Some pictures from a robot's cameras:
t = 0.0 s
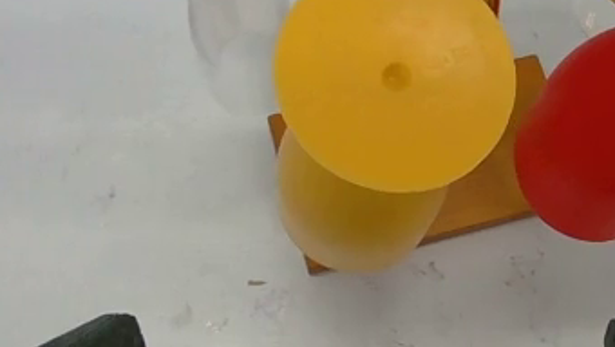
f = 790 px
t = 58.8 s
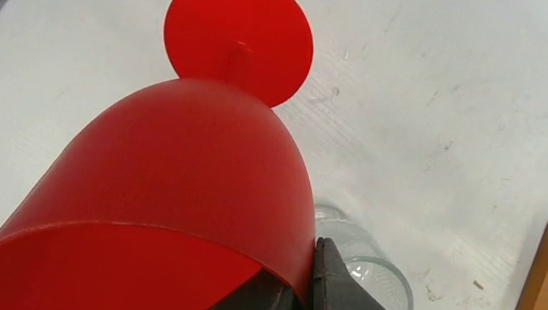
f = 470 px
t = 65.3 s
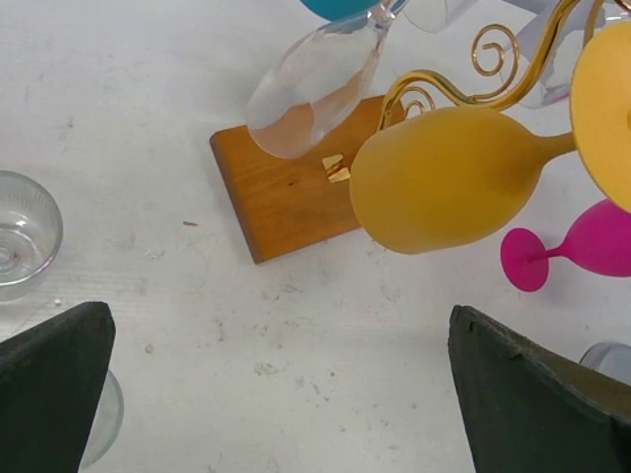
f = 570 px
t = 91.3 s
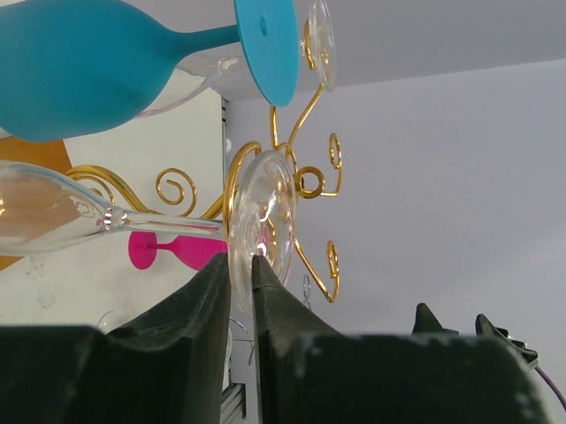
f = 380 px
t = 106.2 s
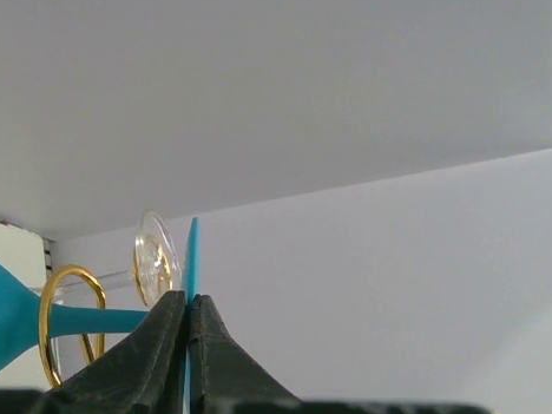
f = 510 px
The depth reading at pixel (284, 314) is 90.6 cm.
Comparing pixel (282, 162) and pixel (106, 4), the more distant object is pixel (282, 162).
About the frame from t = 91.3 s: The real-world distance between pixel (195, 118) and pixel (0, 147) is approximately 46.2 cm.
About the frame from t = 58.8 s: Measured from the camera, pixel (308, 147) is 33.9 cm away.
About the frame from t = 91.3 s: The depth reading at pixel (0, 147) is 36.2 cm.
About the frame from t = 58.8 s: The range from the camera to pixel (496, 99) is 34.4 cm.
